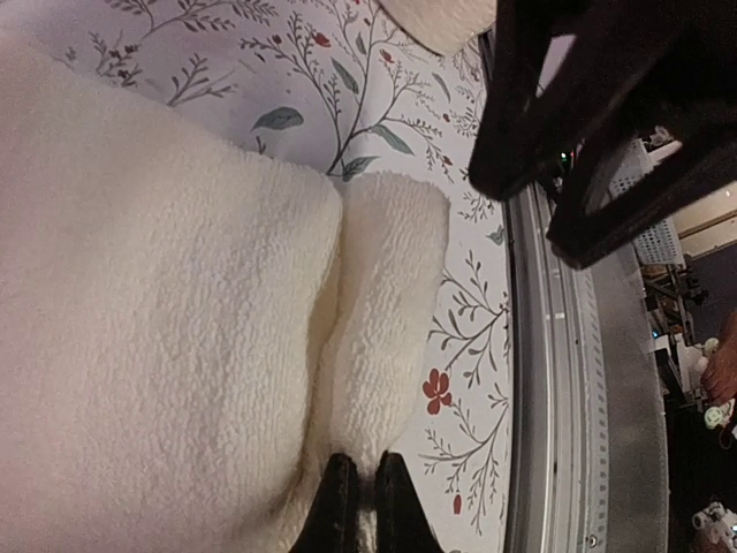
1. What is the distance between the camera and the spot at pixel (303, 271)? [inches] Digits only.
4.0
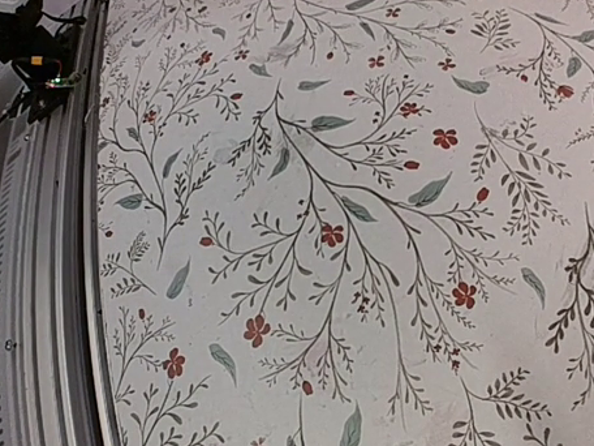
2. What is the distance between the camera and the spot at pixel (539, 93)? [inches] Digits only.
10.2
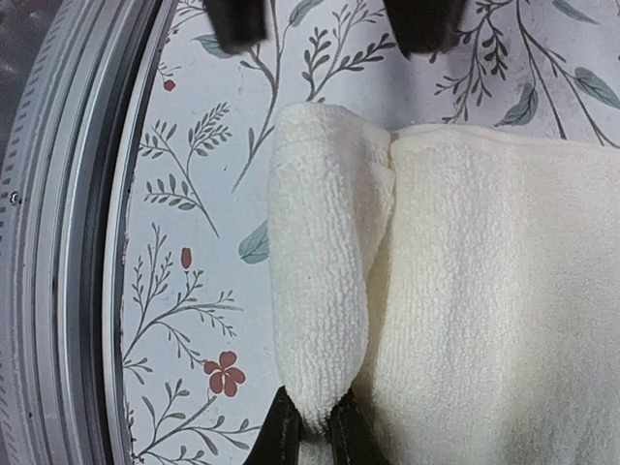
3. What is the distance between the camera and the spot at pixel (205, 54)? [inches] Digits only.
5.6
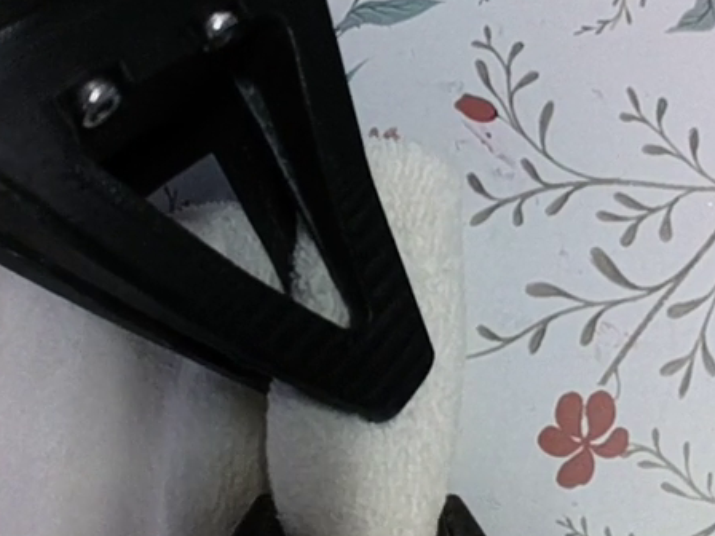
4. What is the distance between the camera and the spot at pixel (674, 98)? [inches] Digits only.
4.5
